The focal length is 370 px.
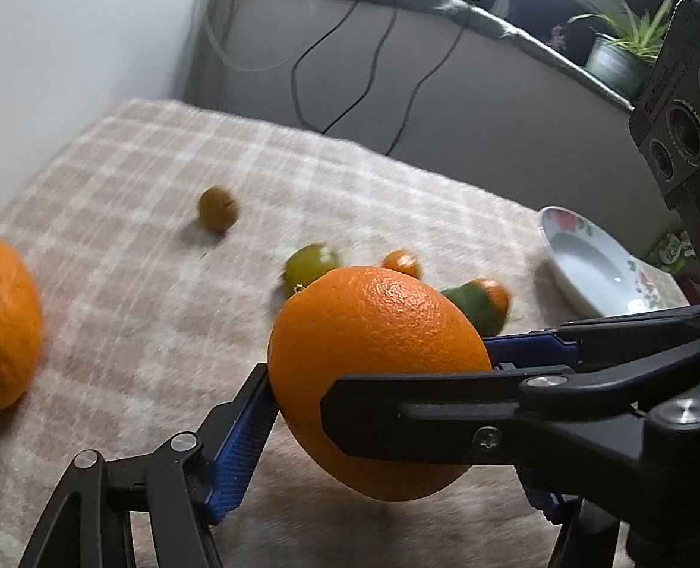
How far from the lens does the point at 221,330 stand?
0.17m

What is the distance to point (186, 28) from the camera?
0.39 meters

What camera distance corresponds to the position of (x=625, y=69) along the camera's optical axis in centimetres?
49.7

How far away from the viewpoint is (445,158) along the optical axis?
0.64 metres

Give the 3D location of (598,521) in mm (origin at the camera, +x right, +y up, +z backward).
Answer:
(45, -45, -45)

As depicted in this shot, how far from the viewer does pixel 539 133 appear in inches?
23.08

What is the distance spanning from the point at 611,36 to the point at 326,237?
809mm

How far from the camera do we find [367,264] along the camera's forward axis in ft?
0.76

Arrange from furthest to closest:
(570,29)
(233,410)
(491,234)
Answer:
(570,29) → (491,234) → (233,410)

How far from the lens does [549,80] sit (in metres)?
0.51

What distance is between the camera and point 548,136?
23.21 inches

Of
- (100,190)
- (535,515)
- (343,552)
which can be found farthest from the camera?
(100,190)

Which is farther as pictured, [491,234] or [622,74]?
[622,74]

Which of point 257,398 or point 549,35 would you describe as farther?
point 549,35

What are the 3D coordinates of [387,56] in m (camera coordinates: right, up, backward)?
(0.051, 0.358, -0.495)

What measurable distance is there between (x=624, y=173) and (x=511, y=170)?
0.30 metres

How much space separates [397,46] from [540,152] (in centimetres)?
35.1

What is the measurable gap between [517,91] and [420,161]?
0.23m

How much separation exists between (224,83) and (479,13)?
1.444 feet

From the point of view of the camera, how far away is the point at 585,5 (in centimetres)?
86.6

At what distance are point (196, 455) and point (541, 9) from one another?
154.1cm

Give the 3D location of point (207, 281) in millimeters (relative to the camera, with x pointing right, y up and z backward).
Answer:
(-76, 1, -183)
